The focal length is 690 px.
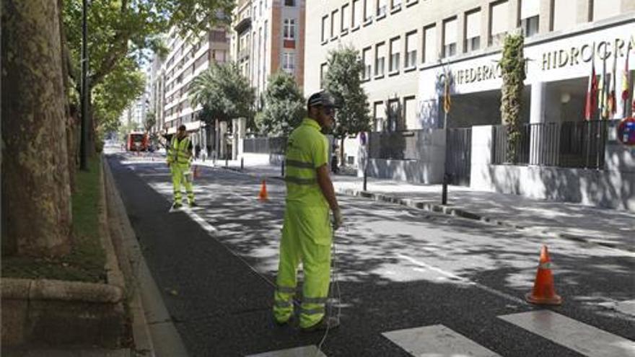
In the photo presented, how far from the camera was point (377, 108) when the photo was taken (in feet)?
134

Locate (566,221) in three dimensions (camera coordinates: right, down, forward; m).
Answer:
(5.18, 0.88, 14.28)

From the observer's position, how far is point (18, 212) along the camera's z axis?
549 centimetres

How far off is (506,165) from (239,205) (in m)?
9.35

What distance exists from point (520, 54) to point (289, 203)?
62.7ft

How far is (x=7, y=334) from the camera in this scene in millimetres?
4664

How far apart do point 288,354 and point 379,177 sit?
25.2 meters

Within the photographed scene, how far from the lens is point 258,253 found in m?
9.58

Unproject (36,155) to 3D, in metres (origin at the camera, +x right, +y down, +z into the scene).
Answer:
(-2.24, -0.18, 5.47)

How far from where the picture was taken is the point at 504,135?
865 inches

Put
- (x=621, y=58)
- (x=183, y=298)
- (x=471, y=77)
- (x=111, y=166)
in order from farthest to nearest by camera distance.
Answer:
(x=111, y=166)
(x=471, y=77)
(x=621, y=58)
(x=183, y=298)

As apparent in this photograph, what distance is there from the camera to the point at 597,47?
884 inches

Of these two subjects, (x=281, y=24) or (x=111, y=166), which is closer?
(x=111, y=166)

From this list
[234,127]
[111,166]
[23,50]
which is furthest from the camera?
[234,127]

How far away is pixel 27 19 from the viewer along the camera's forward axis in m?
5.44

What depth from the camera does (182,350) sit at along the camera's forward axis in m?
5.36

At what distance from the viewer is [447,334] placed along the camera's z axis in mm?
5609

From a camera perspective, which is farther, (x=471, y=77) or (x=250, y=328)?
(x=471, y=77)

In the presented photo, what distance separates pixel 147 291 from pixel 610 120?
13.9 m

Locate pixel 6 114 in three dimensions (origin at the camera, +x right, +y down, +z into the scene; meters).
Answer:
(-2.44, -0.50, 5.40)

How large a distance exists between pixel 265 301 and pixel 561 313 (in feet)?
9.21

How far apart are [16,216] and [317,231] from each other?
240cm

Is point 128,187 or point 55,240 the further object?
point 128,187
